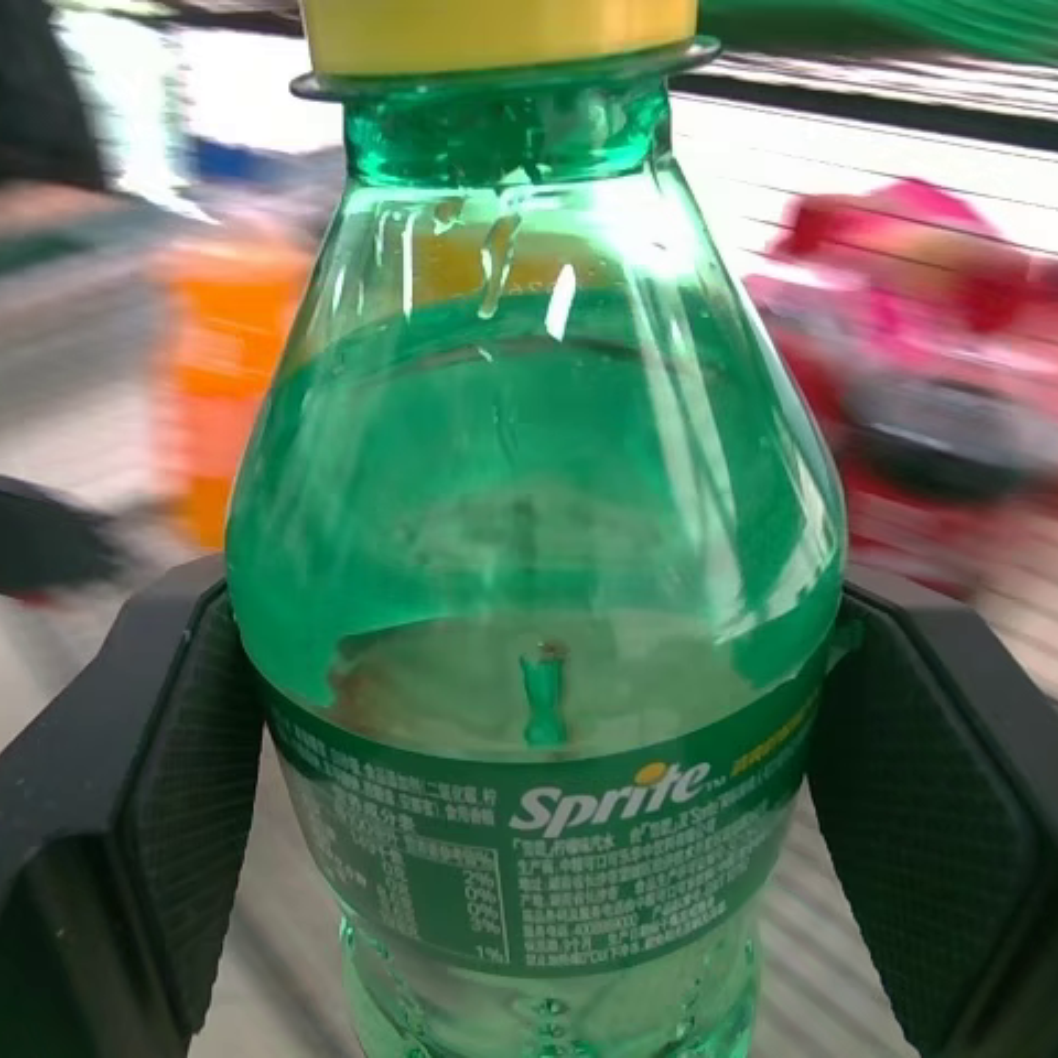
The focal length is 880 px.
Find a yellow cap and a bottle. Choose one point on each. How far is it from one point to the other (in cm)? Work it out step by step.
Yellow cap: pixel (362, 38), depth ≈ 5.9 cm
Bottle: pixel (611, 748), depth ≈ 6.3 cm
Gap across the image ≈ 5.2 cm
Depth gap = 6.3 - 5.9 = 0.4 cm
Distance = √(gap across the image² + depth gap²) = √(5.2² + 0.4²) = 5.2 cm
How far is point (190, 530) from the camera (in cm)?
33.5
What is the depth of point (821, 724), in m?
0.08
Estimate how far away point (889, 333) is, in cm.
24.7
